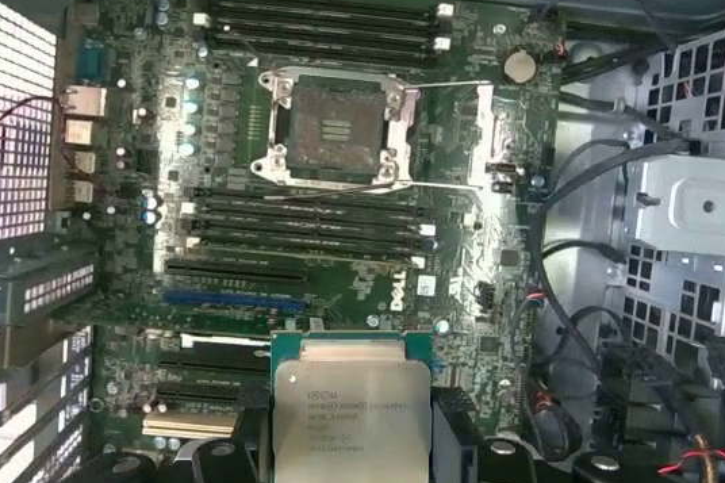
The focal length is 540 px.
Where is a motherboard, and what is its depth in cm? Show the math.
Position in the image: (298, 156)
Endpoints: (71, 207), (523, 232)
Apparent size = sqrt((523 - 71)^2 + (232 - 207)^2) = 453 px
Real size: about 29.3 cm
Distance from the camera = focal length * real size / apparent size = 540 * 29.3 / 453 = 34.9 cm
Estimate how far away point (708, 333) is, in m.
0.29
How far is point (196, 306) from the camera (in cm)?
32.2
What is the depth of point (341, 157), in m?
0.34
